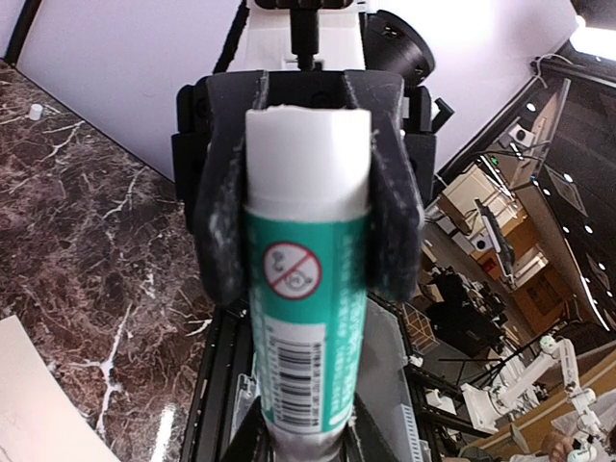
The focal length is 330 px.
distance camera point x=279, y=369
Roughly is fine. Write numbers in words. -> six centimetres
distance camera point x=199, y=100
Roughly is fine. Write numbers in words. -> twelve centimetres
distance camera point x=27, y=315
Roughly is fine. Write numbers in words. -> twenty-seven centimetres
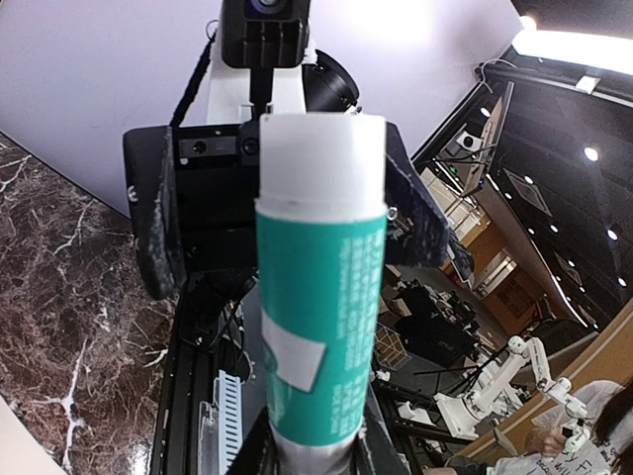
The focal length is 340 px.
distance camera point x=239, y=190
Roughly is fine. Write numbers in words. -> sixteen centimetres
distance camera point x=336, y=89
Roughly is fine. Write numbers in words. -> twenty-three centimetres
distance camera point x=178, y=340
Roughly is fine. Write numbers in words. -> forty-eight centimetres
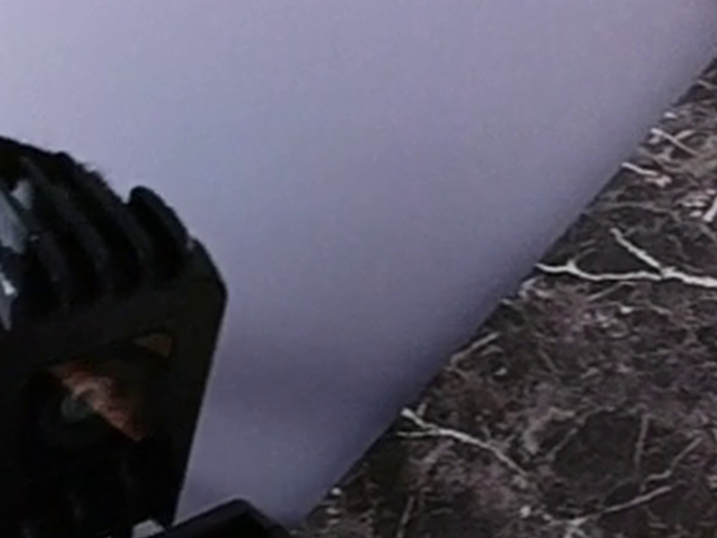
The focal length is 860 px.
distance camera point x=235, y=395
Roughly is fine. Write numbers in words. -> sixty-seven centimetres
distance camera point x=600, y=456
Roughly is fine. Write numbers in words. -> fifty centimetres
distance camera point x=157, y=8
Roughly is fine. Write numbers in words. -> fifty-nine centimetres
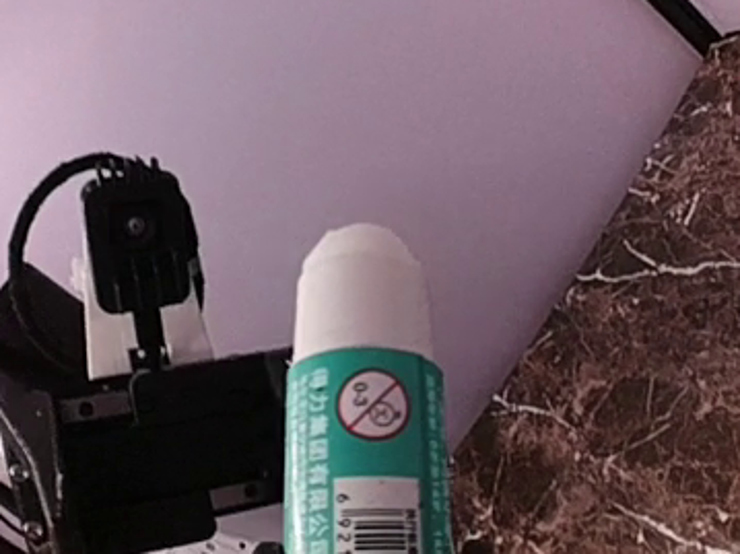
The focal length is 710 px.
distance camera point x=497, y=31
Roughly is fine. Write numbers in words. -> seventy-six centimetres
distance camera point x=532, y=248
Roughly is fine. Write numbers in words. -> eighty centimetres
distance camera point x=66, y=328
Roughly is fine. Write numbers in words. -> thirty-two centimetres
